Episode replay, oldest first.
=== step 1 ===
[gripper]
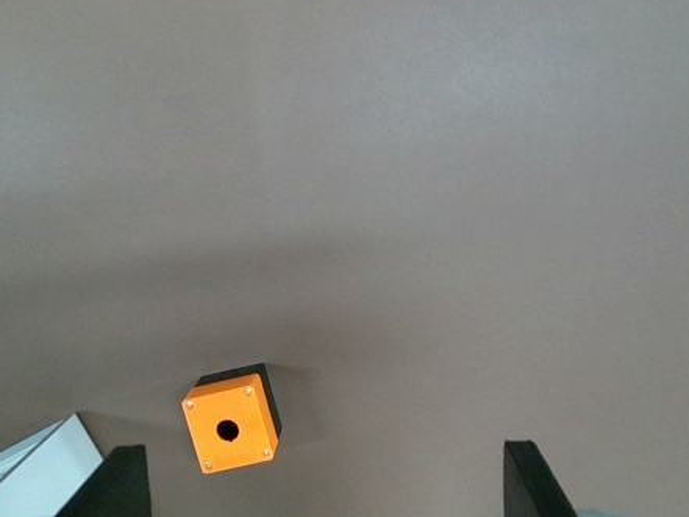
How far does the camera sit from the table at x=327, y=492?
666 millimeters
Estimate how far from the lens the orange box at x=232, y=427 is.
602 millimeters
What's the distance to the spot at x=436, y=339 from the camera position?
629 millimeters
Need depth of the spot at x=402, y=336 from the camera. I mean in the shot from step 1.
630 millimeters
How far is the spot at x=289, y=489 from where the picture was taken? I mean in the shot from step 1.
668 millimeters
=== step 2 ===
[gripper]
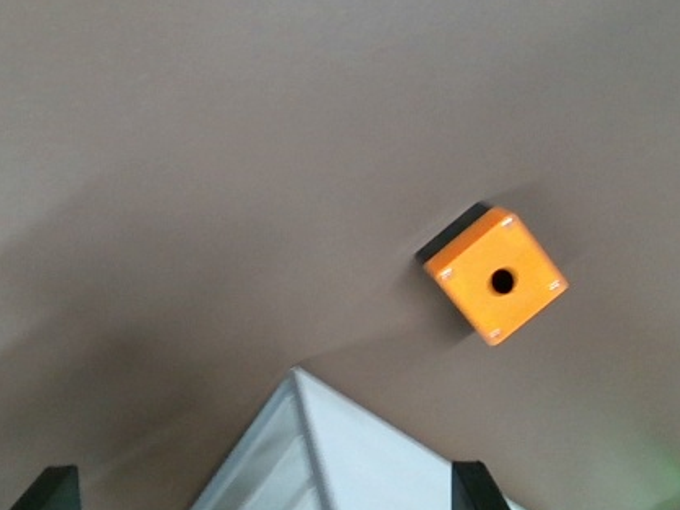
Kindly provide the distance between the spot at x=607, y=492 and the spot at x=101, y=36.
609 millimeters
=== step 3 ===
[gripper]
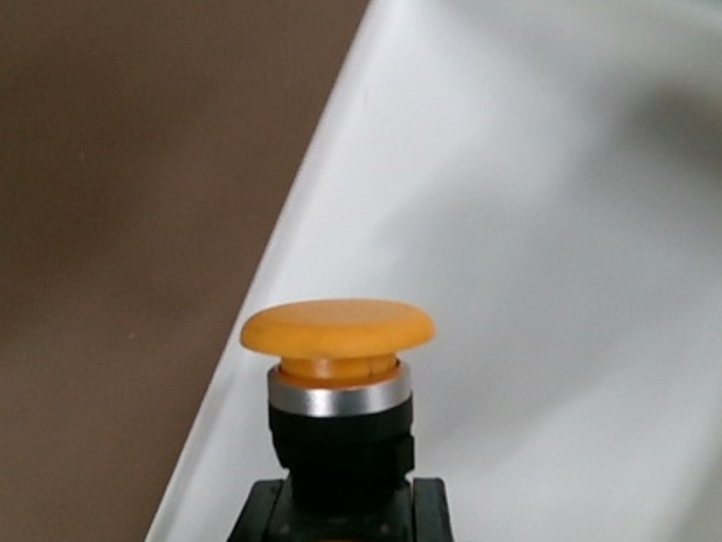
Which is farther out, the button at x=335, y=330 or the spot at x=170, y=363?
the spot at x=170, y=363
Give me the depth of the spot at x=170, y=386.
423 millimeters
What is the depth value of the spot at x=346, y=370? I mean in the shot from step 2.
551 millimeters
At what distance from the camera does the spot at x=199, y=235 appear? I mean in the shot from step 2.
502 millimeters
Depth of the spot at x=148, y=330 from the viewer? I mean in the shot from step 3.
417 millimeters
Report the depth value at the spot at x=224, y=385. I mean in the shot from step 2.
538 millimeters
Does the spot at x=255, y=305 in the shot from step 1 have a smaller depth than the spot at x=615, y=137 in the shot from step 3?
no
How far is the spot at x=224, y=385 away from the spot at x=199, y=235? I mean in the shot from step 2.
133 millimeters
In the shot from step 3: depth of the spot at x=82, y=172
399 millimeters
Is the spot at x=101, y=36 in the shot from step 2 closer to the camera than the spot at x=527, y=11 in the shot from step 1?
yes
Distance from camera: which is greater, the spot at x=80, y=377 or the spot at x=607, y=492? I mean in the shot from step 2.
the spot at x=607, y=492
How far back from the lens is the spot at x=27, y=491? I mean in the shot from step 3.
432 millimeters
